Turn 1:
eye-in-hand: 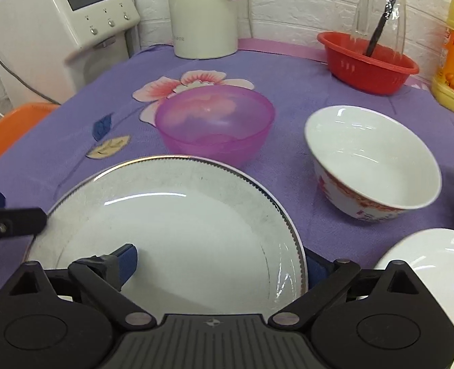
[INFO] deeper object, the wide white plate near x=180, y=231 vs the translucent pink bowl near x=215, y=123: The translucent pink bowl.
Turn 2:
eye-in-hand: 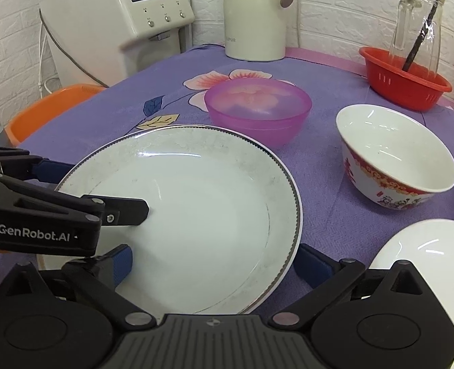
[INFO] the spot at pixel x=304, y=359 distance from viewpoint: 42 mm.
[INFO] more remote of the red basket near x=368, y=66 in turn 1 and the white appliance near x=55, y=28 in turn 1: The white appliance.
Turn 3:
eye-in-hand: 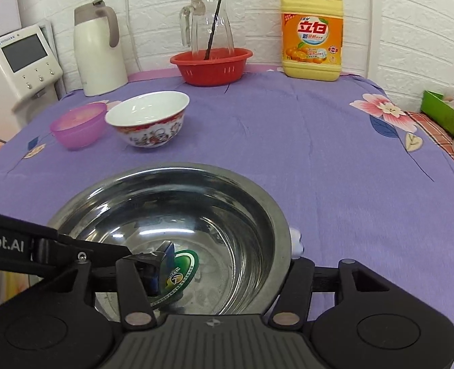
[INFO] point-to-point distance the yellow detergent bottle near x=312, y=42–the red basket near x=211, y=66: 234 mm.
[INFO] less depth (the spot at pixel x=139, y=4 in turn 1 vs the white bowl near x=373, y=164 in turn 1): The white bowl near x=373, y=164 in turn 1.
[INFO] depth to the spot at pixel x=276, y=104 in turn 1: 293 mm.
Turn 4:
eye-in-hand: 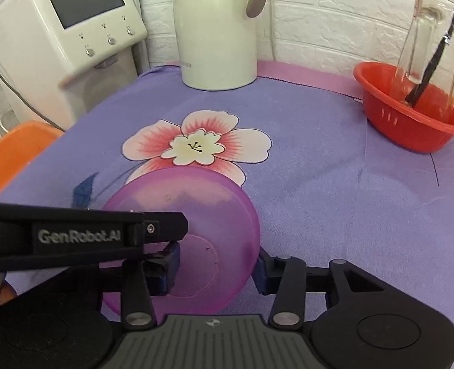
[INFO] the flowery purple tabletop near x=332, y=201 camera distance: 211 mm.
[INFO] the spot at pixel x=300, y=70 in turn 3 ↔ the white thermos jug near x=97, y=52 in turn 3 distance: 492 mm.
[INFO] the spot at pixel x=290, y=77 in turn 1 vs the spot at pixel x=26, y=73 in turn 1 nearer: The spot at pixel x=290, y=77 in turn 1.
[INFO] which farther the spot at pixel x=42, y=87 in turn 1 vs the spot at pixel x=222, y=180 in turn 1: The spot at pixel x=42, y=87 in turn 1.
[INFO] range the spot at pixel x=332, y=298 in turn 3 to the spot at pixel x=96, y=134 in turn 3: 359 mm.
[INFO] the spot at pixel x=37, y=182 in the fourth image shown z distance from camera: 244 mm.
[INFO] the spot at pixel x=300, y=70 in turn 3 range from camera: 517 mm.
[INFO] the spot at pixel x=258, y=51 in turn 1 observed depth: 453 mm.
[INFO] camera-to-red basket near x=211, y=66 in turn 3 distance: 461 mm.
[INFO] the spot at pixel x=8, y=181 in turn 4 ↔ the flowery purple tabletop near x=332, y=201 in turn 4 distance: 727 mm.
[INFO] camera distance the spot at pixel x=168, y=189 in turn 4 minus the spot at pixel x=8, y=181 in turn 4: -333 mm.
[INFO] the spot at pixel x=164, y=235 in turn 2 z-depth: 148 mm.
